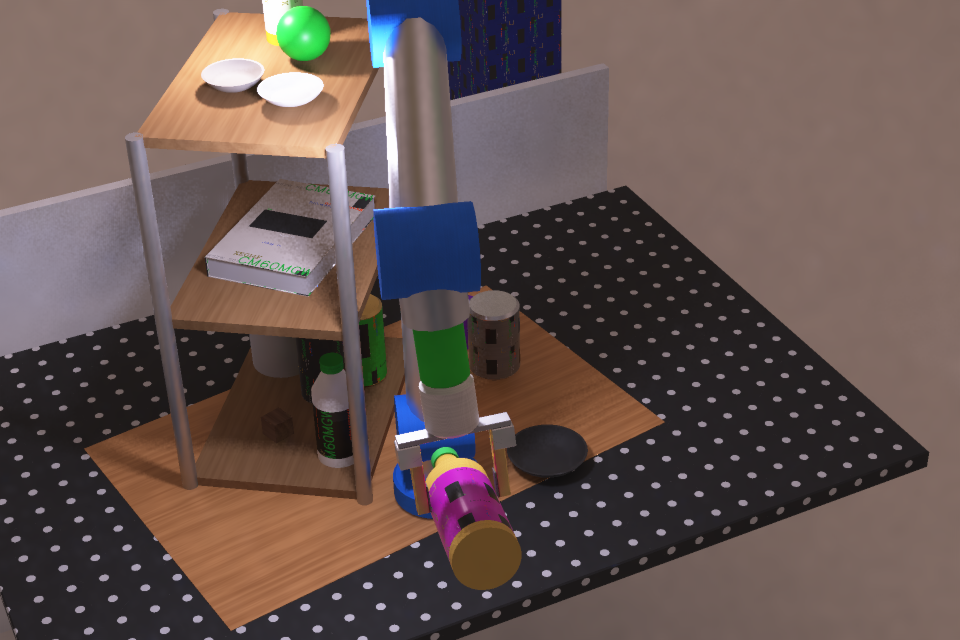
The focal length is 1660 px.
sensor-to-book at pixel (x=286, y=239) distance (feet): 7.0
3D distance between the can at pixel (x=494, y=335) and the book at pixel (x=286, y=239) (feet): 1.1
far object the can at pixel (x=494, y=335) vs the surface at (x=457, y=249): can at pixel (x=494, y=335)
